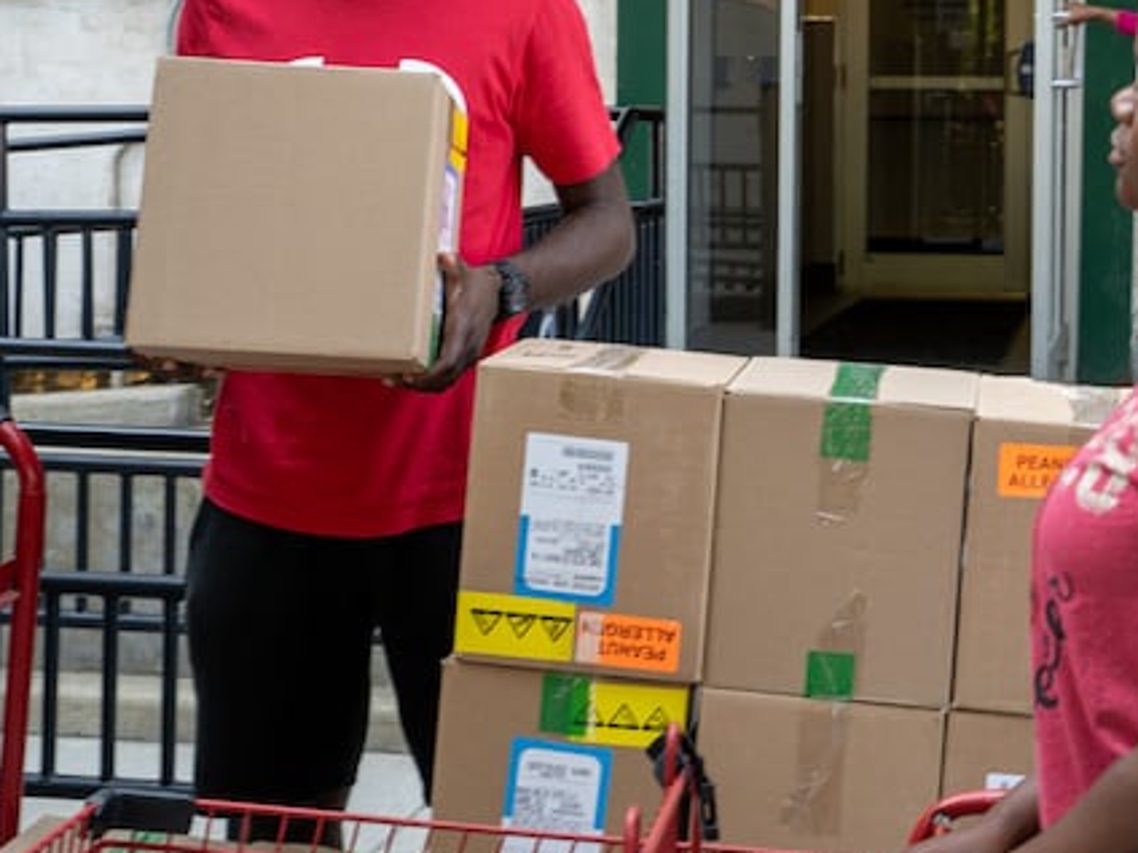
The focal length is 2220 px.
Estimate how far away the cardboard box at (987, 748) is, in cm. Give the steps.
Endpoints: (943, 752), (1033, 752)
Actual size ≈ 9.9 cm
Size in the image = 1033 - 943 = 90 px
Distance = focal length · actual size / size in the image = 2220 · 9.9 / 90 = 244.2 cm
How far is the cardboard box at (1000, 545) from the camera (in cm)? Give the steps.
Endpoints: (1052, 383), (1001, 712)
Actual size ≈ 36.5 cm
Size in the image = √((1052 - 1001)² + (712 - 383)²) = 333 px
Distance = focal length · actual size / size in the image = 2220 · 36.5 / 333 = 243.3 cm
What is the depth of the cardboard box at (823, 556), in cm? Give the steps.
Endpoints: (854, 363), (825, 701)
Actual size ≈ 37.0 cm
Size in the image = √((854 - 825)² + (701 - 363)²) = 339 px
Distance = focal length · actual size / size in the image = 2220 · 37.0 / 339 = 242.3 cm
